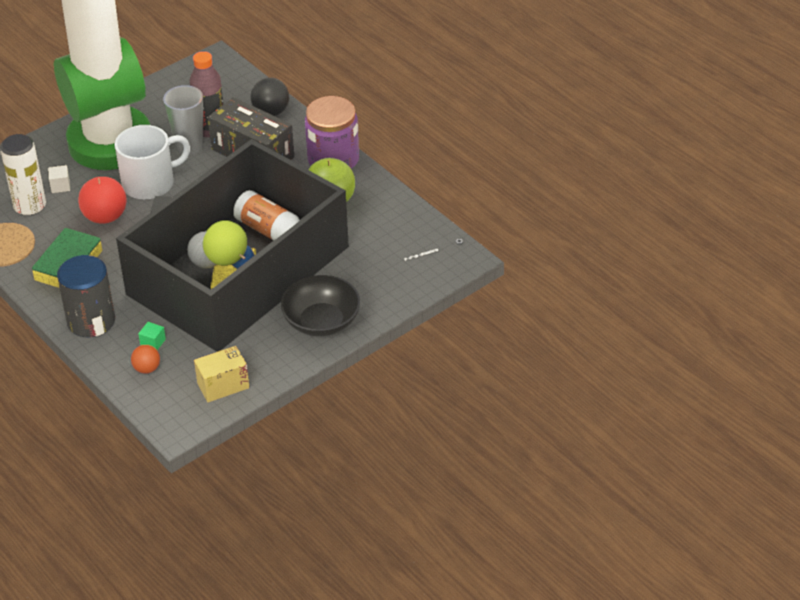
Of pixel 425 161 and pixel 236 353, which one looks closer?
pixel 236 353

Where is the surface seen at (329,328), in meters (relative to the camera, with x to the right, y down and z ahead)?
(-0.105, 0.043, 2.790)

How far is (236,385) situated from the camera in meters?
2.741

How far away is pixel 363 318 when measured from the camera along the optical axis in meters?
2.857

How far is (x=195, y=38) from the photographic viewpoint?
4.804 m

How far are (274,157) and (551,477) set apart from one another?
1.094 metres

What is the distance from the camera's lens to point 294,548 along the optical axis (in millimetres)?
3617

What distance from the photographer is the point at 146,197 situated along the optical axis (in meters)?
3.063

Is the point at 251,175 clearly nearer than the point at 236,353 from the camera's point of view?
No

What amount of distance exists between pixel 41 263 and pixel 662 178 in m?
1.885

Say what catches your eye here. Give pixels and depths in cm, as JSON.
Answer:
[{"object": "sponge", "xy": [63, 252], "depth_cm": 293.6}, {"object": "cup", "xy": [186, 116], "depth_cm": 307.5}]

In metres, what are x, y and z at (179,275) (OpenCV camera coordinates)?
(-0.326, -0.036, 2.760)

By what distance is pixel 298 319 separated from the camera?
2850 millimetres

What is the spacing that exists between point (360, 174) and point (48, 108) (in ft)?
5.683

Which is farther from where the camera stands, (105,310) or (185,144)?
(185,144)

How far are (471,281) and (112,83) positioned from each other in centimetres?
67.1

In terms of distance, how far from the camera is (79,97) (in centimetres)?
300.8

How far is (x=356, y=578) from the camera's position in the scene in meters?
3.563
